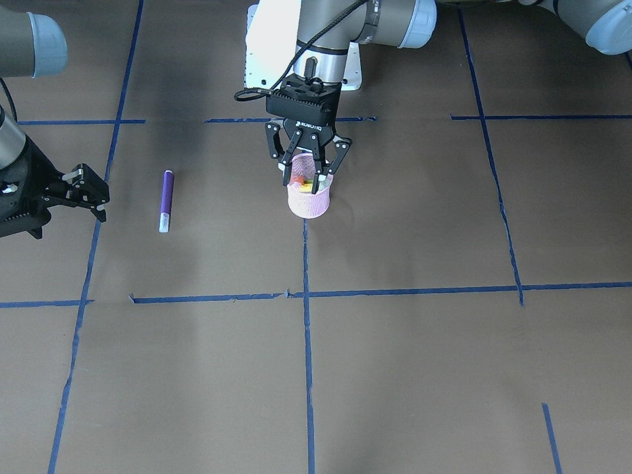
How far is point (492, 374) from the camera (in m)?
0.79
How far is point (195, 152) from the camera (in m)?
0.95
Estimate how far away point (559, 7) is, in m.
0.80
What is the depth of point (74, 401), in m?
0.75
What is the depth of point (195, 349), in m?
0.79
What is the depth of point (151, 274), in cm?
83.8
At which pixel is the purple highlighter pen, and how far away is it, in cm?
(166, 207), 88.2 cm
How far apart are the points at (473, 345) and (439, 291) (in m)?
0.11
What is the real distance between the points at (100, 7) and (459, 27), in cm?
88.3
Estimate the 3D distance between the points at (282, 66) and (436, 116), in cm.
36.6
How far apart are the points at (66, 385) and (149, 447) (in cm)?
17.7
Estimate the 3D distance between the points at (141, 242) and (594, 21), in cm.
87.0
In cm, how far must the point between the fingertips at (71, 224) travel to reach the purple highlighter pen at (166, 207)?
22.7
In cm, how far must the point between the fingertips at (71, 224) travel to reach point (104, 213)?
5.5
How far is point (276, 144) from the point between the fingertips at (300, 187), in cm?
8.2
